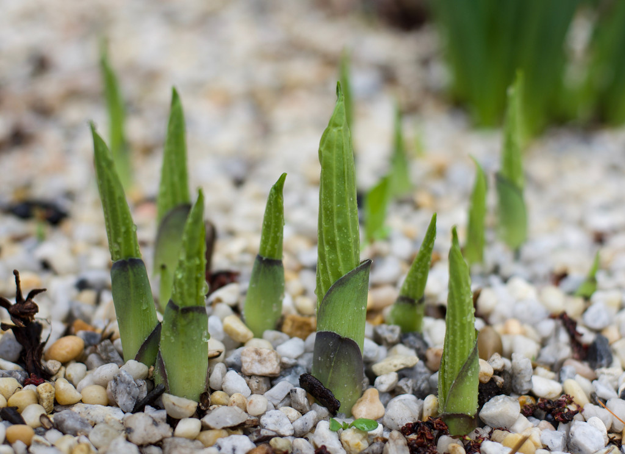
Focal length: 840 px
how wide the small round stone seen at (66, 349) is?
8 millimeters
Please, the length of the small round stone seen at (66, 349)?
14 millimeters
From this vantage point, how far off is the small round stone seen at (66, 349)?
288 millimeters
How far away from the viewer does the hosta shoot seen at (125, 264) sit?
267 millimeters
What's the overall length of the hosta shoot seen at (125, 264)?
78 millimeters
